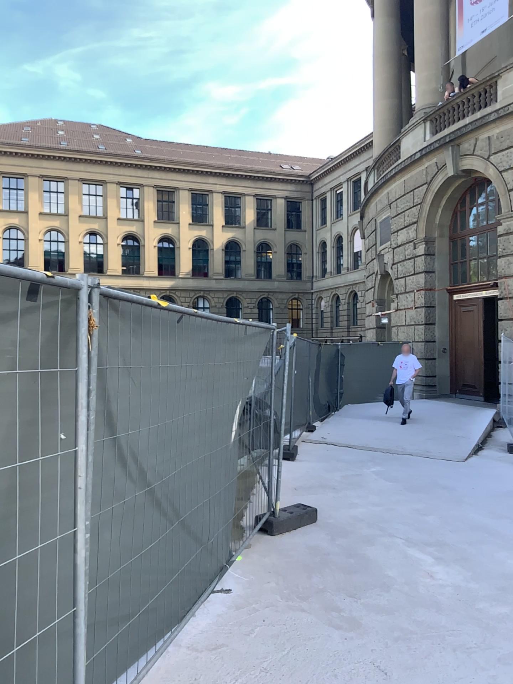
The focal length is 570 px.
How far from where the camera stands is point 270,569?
14.4 feet

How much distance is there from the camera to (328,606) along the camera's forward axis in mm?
3805

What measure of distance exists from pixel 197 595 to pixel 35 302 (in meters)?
2.60

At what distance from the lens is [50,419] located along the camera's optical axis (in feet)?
7.38

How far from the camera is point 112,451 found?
2627 millimetres

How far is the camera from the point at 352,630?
3502 millimetres

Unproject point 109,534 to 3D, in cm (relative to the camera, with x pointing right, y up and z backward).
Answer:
(-73, -99, -284)

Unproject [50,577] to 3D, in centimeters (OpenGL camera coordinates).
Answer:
(-86, -102, -240)

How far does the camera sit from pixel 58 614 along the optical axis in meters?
2.39

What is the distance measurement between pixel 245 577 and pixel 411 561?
1.41 metres

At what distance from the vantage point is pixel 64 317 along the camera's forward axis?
7.04ft

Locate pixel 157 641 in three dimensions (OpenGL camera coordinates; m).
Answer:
(-0.54, -1.69, -3.15)

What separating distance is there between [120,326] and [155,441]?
3.27 feet

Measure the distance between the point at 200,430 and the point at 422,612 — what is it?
1.90 meters

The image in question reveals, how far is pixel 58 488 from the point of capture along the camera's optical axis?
2.41 m

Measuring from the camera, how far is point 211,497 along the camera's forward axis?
14.0 feet
